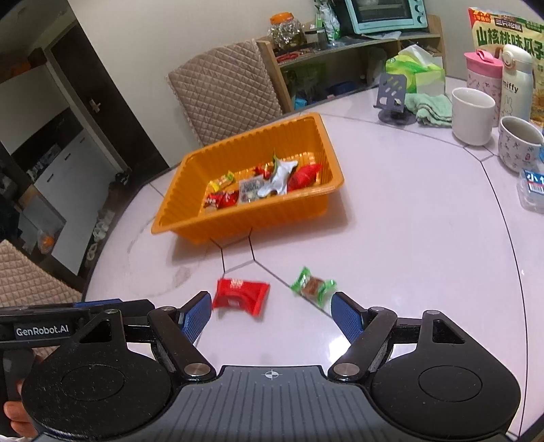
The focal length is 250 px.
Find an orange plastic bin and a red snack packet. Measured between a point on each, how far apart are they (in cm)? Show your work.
Orange plastic bin: pixel (301, 138), depth ≈ 43.3 cm
Red snack packet: pixel (244, 295), depth ≈ 27.8 cm
Offset in the image plane ≈ 25.4 cm
Depth offset = 43.3 − 27.8 = 15.5 cm
Distance = √(offset in the image plane² + depth offset²) = √(25.4² + 15.5²) = 29.8 cm
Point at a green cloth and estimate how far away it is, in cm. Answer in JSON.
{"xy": [433, 111], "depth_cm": 37.4}
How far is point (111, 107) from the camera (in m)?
2.284
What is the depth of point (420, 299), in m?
0.228
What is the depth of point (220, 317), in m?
0.300
